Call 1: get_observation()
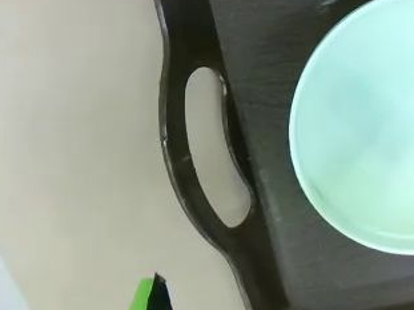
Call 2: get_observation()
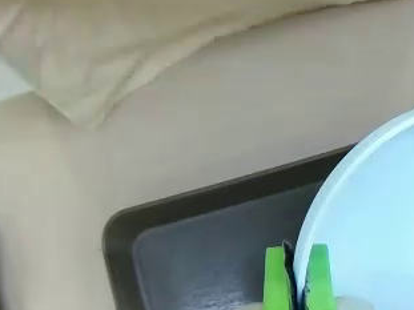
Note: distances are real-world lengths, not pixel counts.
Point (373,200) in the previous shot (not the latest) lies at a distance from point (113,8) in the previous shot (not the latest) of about 0.152 metres.
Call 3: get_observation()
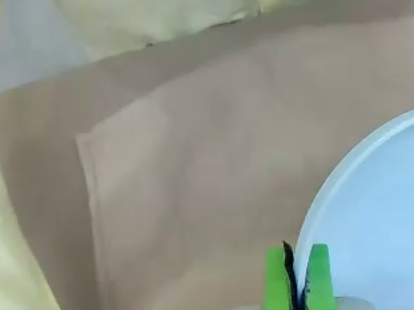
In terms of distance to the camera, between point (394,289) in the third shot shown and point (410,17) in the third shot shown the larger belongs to point (410,17) in the third shot shown.
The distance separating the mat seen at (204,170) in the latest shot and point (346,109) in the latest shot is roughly 0.131 metres.
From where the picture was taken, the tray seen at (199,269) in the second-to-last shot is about 0.423 metres away.
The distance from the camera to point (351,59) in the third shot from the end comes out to 0.202 metres.
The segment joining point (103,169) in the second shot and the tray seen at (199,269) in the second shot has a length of 0.127 metres.
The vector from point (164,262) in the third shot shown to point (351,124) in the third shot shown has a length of 0.194 metres.
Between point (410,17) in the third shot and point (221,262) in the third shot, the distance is 0.276 metres.
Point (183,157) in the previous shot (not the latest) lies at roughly 0.448 metres from the camera.
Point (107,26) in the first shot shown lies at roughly 0.226 metres from the camera.
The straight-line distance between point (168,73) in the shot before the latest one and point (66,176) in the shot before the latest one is 0.140 metres.
